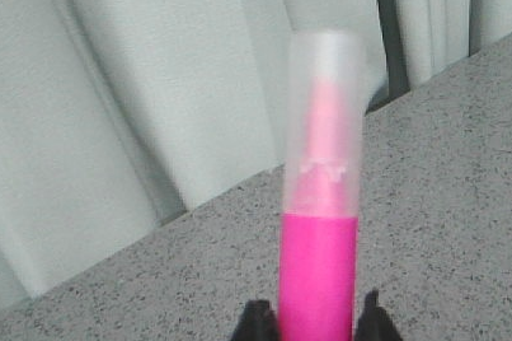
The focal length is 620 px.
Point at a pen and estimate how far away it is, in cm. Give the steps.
Location: (324, 140)
Opposite edges: (280, 265), (355, 269)
Span in pixels = sqrt((355 - 280)^2 + (269 - 265)^2) = 75 px
True span: about 1.3 cm
Depth = focal length * true span / span in pixels = 620 * 1.3 / 75 = 10.7 cm
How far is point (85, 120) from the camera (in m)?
0.372
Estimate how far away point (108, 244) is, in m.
0.410
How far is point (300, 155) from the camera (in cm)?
11.3
